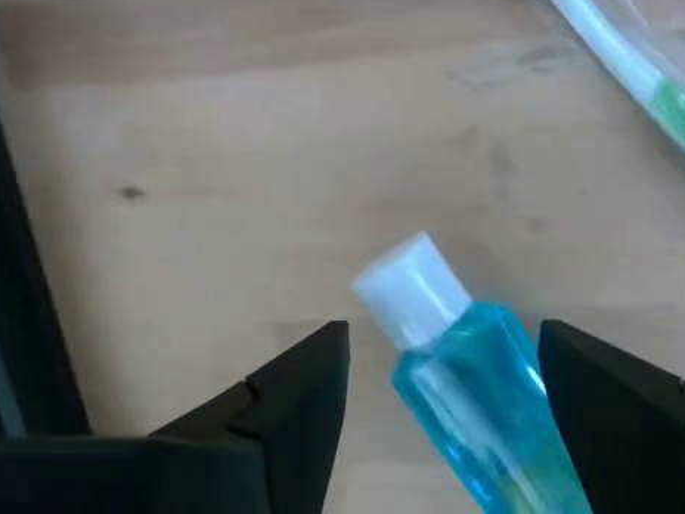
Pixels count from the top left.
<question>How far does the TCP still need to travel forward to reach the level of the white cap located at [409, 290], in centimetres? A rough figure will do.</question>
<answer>2 centimetres</answer>
